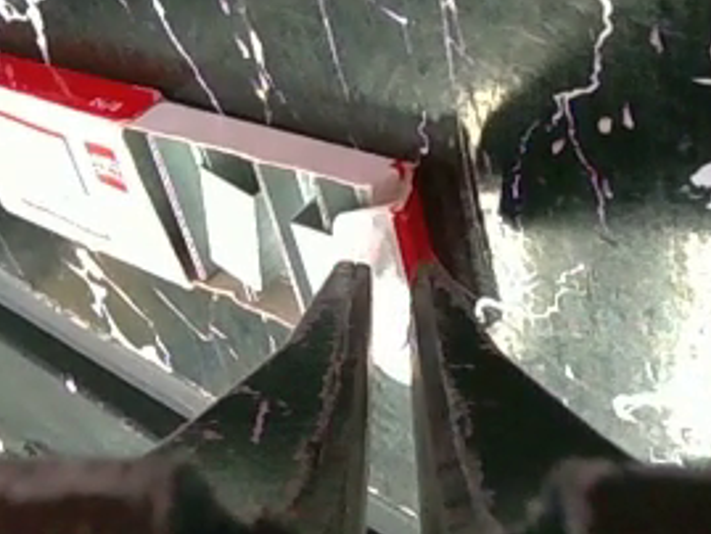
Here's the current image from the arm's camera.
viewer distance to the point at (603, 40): 115 millimeters
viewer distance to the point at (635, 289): 139 millimeters
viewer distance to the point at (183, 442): 86 millimeters
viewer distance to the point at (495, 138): 138 millimeters
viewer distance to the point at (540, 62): 124 millimeters
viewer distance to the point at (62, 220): 223 millimeters
